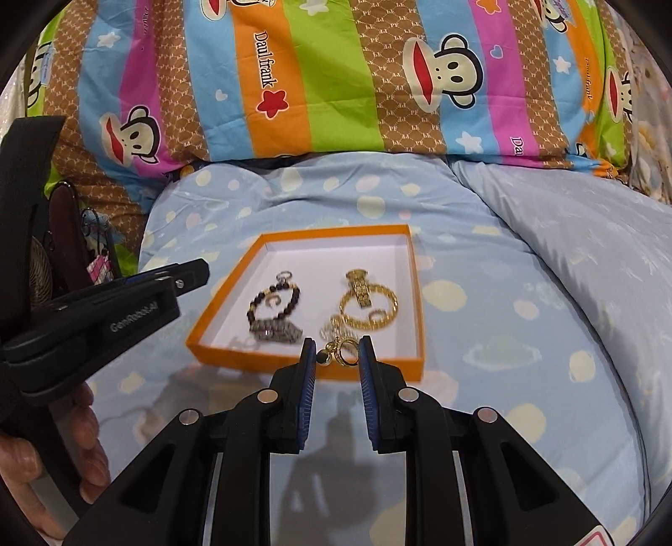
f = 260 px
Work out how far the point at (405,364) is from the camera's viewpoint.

Its depth is about 6.6 in.

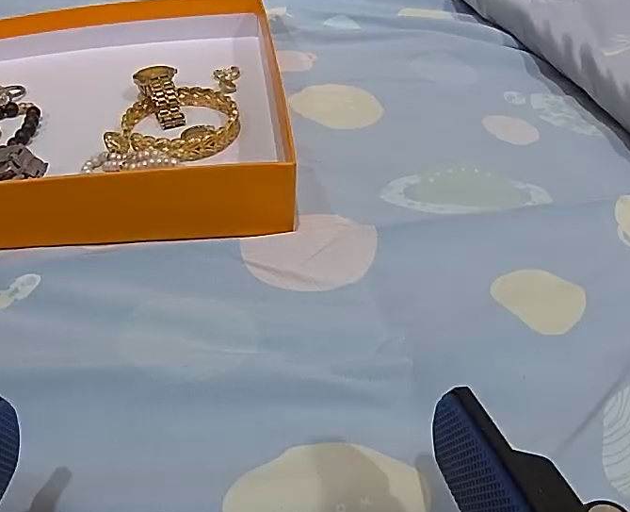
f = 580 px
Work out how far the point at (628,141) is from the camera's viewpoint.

Its depth is about 11.3 in.

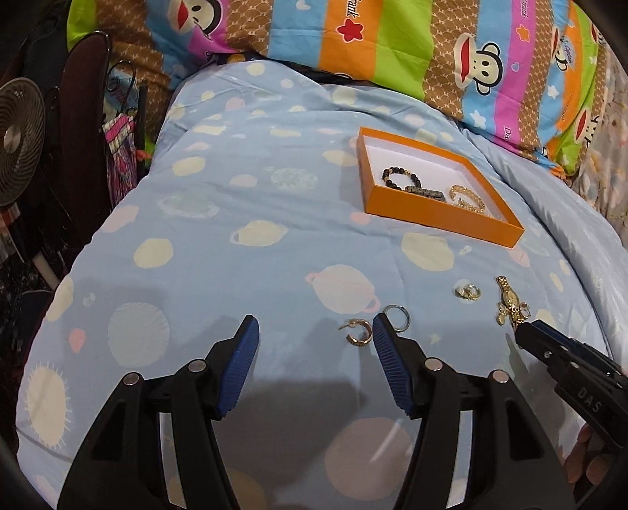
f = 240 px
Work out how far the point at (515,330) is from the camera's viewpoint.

Its depth is about 5.8 in.

